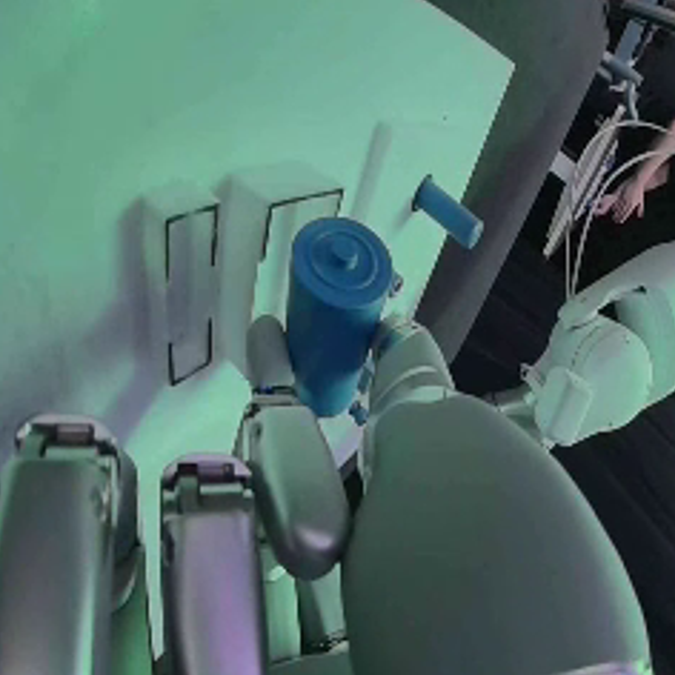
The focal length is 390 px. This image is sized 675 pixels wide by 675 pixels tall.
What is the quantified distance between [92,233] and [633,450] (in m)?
2.080

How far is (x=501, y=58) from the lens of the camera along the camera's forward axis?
24.5cm

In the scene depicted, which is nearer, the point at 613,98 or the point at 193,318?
the point at 193,318

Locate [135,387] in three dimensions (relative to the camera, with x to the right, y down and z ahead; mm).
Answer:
(-77, 13, 136)

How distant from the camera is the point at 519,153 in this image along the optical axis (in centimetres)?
40.0

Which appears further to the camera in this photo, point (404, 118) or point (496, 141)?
point (496, 141)

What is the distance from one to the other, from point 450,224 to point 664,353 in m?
0.243

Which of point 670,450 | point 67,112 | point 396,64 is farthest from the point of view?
point 670,450

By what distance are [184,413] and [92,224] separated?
90mm

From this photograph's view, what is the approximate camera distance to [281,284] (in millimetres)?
156

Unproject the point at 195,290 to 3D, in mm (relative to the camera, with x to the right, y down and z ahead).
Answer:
(-47, -14, 126)

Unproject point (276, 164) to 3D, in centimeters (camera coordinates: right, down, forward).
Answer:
(-2.3, -5.3, 14.3)

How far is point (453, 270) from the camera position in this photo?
1.441ft

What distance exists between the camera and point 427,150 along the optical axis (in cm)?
22.7

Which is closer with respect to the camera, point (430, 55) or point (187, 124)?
point (187, 124)

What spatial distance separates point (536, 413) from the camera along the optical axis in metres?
0.313

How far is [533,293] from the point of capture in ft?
6.074

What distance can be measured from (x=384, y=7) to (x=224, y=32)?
76 mm

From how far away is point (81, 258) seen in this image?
97mm

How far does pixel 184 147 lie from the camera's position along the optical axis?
110mm

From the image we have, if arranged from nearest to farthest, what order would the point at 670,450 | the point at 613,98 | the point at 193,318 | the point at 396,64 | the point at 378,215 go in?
the point at 193,318 < the point at 396,64 < the point at 378,215 < the point at 613,98 < the point at 670,450

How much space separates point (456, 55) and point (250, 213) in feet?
0.509

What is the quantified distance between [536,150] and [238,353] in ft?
1.540
